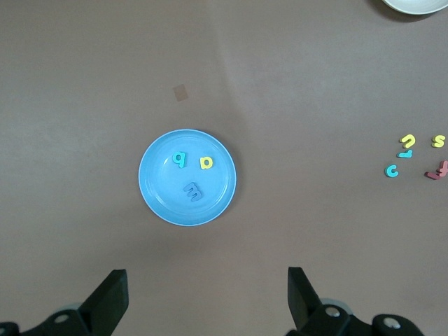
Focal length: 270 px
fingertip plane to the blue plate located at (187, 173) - 40.5cm.
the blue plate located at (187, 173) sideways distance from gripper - Left by 7.1cm.
